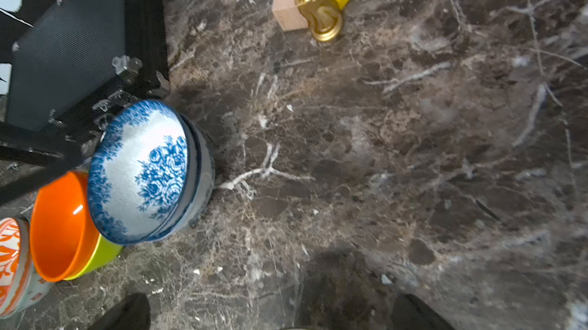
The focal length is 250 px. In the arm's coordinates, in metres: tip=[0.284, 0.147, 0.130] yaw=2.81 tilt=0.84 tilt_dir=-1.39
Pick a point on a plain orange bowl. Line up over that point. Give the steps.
Plain orange bowl: at (62, 230)
Where the gripper would land: (341, 265)
Offset right in the image ≈ -0.312 m
Offset up in the image ≈ 0.019 m
Image right, in the arm's axes = (cos(yaw), sin(yaw)) = (cos(2.81), sin(2.81)) = (-0.946, 0.326)
Image up, in the arm's axes = (-sin(yaw), cos(yaw)) = (-0.326, -0.946)
Move = offset right * image right + offset up * image up = -0.312 * (-0.946, 0.326) + 0.019 * (-0.326, -0.946) = (0.289, -0.120) m
Goal = tip + move = (0.284, 0.147) + (0.289, -0.120) = (0.573, 0.027) m
Length of the move = sqrt(0.289^2 + (-0.120)^2) = 0.313 m
Already lined up (within 0.02 m)? 0.313 >= 0.02, so no
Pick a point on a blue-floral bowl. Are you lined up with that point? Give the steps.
Blue-floral bowl: at (140, 160)
Where the gripper would land: (341, 265)
Offset right in the image ≈ -0.186 m
Offset up in the image ≈ 0.087 m
Image right, in the arm's axes = (cos(yaw), sin(yaw)) = (cos(2.81), sin(2.81)) = (-0.946, 0.326)
Image up, in the arm's axes = (-sin(yaw), cos(yaw)) = (-0.326, -0.946)
Move = offset right * image right + offset up * image up = -0.186 * (-0.946, 0.326) + 0.087 * (-0.326, -0.946) = (0.148, -0.143) m
Goal = tip + move = (0.284, 0.147) + (0.148, -0.143) = (0.432, 0.004) m
Length of the move = sqrt(0.148^2 + (-0.143)^2) = 0.206 m
Lined up (within 0.02 m)? 0.206 >= 0.02, so no
